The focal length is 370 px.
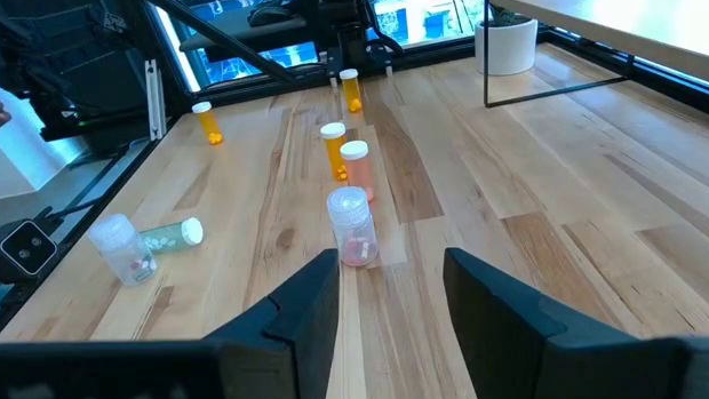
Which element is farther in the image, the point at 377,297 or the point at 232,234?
the point at 232,234

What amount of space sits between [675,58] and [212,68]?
2.700 feet

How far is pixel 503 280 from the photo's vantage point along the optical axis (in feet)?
0.26

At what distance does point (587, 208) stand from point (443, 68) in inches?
17.36

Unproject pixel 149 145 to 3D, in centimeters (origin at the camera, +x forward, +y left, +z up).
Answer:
(62.3, 34.4, 9.0)

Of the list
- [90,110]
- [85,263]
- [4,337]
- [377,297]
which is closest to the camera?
[377,297]

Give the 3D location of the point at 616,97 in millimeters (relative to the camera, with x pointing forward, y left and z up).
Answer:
(465, -341, 132)

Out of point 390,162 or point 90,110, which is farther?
point 90,110

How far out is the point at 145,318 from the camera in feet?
1.00

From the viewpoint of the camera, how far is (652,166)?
343 mm

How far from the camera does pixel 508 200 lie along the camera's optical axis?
0.34 meters

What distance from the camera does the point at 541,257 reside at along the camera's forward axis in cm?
28.0

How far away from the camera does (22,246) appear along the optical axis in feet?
1.18

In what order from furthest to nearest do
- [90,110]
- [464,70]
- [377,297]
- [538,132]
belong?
[90,110], [464,70], [538,132], [377,297]

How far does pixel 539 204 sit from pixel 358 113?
1.052 feet

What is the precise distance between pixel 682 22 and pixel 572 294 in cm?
18.8

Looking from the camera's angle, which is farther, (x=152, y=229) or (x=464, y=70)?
(x=464, y=70)

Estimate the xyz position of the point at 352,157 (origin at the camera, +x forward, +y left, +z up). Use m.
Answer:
(0.345, 0.001, 0.039)

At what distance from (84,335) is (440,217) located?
0.32 meters

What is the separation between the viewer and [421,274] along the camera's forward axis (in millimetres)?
290

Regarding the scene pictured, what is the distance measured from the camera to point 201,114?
1.811 ft

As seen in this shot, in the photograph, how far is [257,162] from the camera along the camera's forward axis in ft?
1.64

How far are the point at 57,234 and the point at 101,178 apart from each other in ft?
0.51
